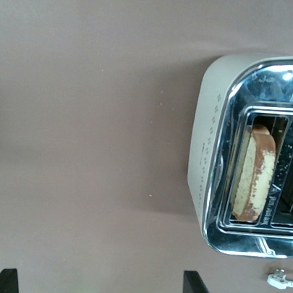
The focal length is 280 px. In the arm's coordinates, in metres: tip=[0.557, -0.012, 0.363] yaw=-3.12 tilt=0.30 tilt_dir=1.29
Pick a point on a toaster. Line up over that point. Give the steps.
Toaster: pixel (284, 244)
Going straight down, the gripper lands at: (131, 128)
Gap right in the image ~ 0.205 m
Gap up in the image ~ -0.106 m
Image right, in the arm's axes = (cos(yaw), sin(yaw)) = (cos(-3.12), sin(-3.12)) = (-1.000, -0.022)
Image up, in the arm's axes = (-sin(yaw), cos(yaw)) = (0.022, -1.000)
Move = gap right * image right + gap up * image up = 0.205 * (-1.000, -0.022) + (-0.106) * (0.022, -1.000) = (-0.207, 0.101) m
New position = tip + move = (0.557, -0.012) + (-0.207, 0.101) = (0.350, 0.089) m
Length of the move = sqrt((-0.207)**2 + 0.101**2) = 0.230 m
Lined up to begin with (within 0.02 m)? 0.230 >= 0.02, so no
